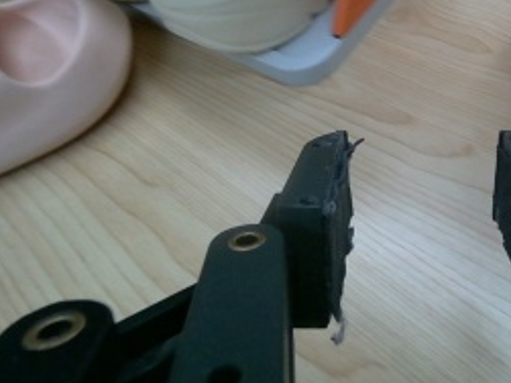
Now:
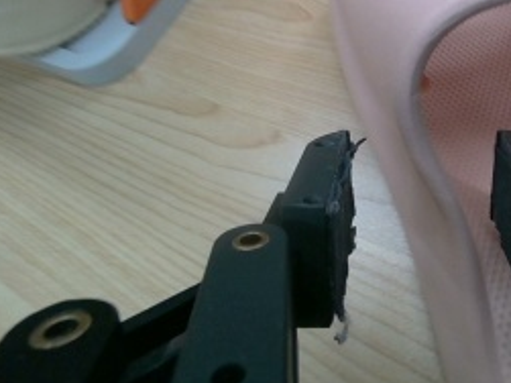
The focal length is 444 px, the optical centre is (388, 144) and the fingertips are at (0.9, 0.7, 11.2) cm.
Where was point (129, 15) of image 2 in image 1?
[338, 30]
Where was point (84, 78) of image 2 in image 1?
[290, 78]
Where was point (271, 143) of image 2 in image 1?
[464, 155]
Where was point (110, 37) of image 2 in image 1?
[316, 46]
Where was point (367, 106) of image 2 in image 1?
out of view
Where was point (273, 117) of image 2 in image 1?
[464, 133]
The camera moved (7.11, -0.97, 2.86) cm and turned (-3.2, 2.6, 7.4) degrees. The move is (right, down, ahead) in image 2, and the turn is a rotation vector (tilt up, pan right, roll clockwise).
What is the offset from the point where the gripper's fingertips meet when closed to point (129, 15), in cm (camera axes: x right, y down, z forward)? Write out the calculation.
Same point in image 1: (338, 30)
Lens distortion: small
Without the rotation = (338, 30) rotated by (3.2, -2.6, -7.4) degrees = (300, 11)
Parallax in x = 300 - 129 = 171 px
Pixels from centre = 300 - 388 = -88 px
Depth = (focal length * move right - pixels from centre * move ahead) / parallax = (444 * 7.11 - (-88) * 2.86) / 171 = (3156.84 - (-251.68)) / 171 = 3408.52 / 171 = 19.9 cm
Right of the camera = (x - centre x) * depth / focal length = (129 - 388) * 19.9 / 444 = -11.6 cm
Down from the camera = (y - centre y) * depth / focal length = (15 - 144) * 19.9 / 444 = -5.8 cm
Offset = (right, down, depth) - fingertips = (-11.6, -5.8, 19.9) - (0.9, 0.7, 11.2) = (-12.5, -6.5, 8.7) cm
Would the fingertips close on that exact spot? no
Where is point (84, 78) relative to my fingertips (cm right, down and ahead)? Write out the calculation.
Same point in image 1: (290, 78)
Lens distortion: small
Without the rotation = (290, 78) rotated by (3.2, -2.6, -7.4) degrees = (258, 66)
Parallax in x = 258 - 84 = 174 px
Pixels from centre = 258 - 388 = -130 px
Depth = (focal length * move right - pixels from centre * move ahead) / parallax = (444 * 7.11 - (-130) * 2.86) / 174 = (3156.84 - (-371.8)) / 174 = 3528.64 / 174 = 20.3 cm
Right of the camera = (x - centre x) * depth / focal length = (84 - 388) * 20.3 / 444 = -13.9 cm
Down from the camera = (y - centre y) * depth / focal length = (78 - 144) * 20.3 / 444 = -3.0 cm
Offset = (right, down, depth) - fingertips = (-13.9, -3.0, 20.3) - (0.9, 0.7, 11.2) = (-14.8, -3.7, 9.1) cm
Would the fingertips close on that exact spot? no
